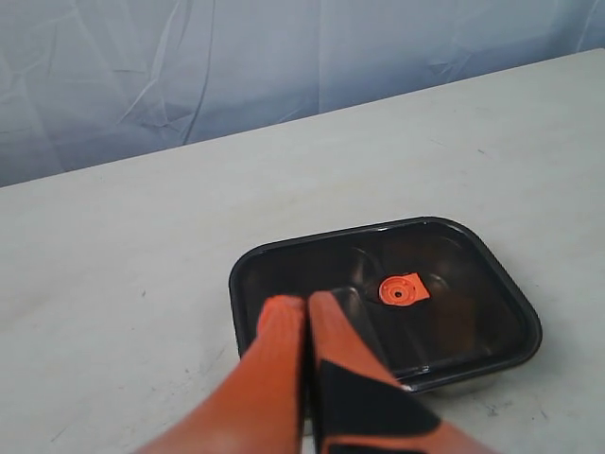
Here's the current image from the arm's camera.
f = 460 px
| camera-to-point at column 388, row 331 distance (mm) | 403 |
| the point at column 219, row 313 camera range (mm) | 428 |
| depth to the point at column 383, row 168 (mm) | 597 |
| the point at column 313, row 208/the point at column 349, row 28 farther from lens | point at column 349, row 28 |
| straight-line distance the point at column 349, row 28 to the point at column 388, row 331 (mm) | 467 |
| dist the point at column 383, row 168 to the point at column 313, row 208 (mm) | 120 |
